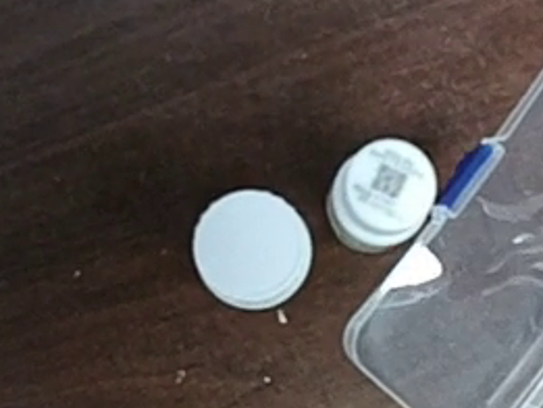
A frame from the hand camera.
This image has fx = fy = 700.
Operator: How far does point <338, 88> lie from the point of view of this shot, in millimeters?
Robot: 245 mm.
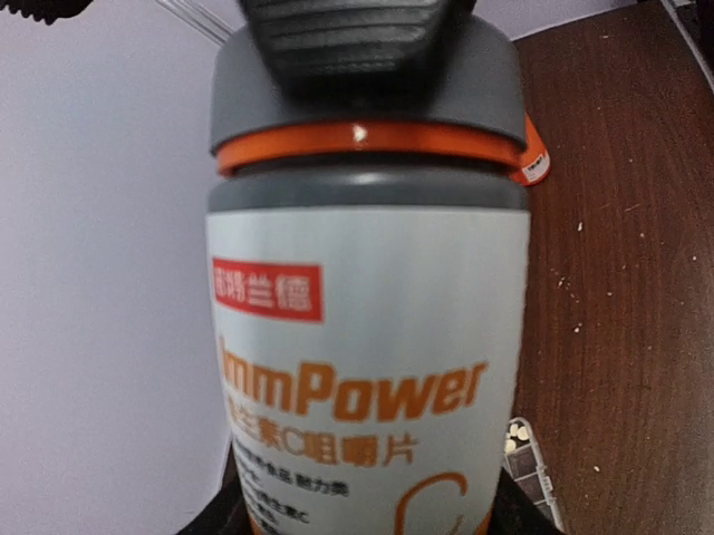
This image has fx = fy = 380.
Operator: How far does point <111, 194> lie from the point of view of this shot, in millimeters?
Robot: 501 mm.
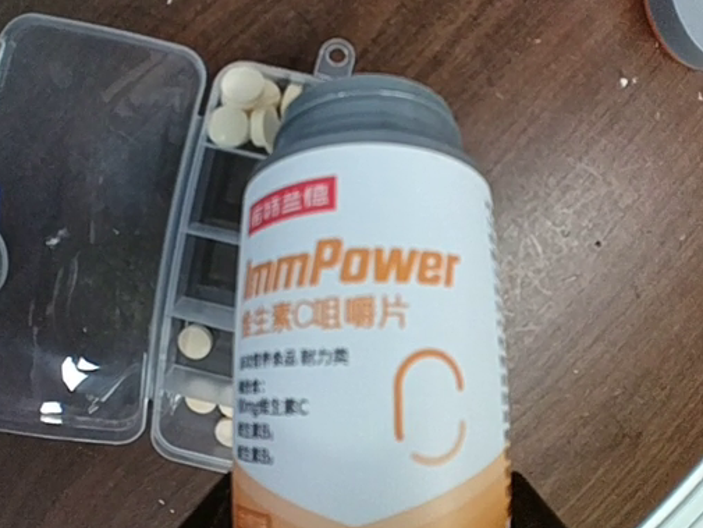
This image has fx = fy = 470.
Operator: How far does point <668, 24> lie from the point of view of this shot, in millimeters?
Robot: 136 mm.
